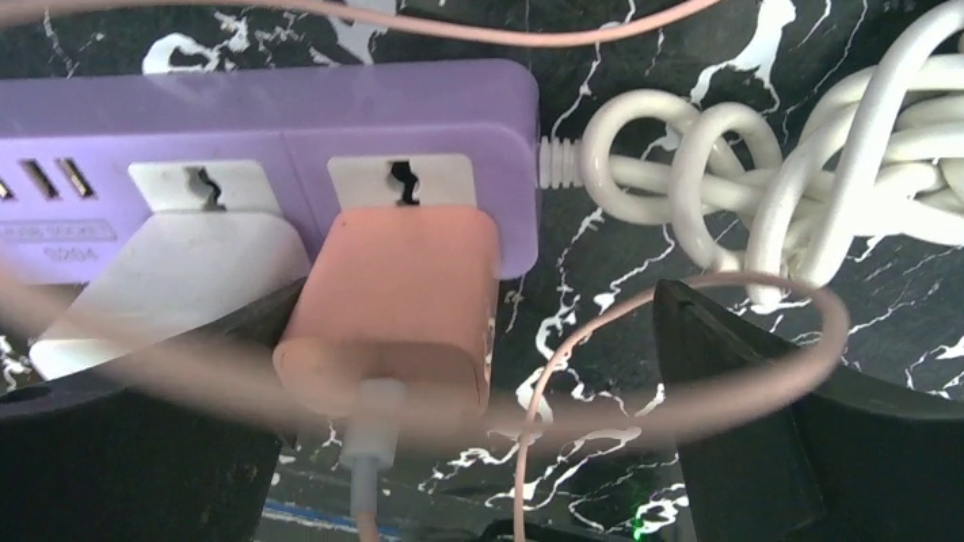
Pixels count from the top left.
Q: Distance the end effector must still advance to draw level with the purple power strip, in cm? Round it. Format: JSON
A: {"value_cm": 2}
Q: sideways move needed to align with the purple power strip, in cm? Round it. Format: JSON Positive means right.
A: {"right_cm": -10}
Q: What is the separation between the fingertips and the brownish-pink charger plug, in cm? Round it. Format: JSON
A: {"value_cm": 4}
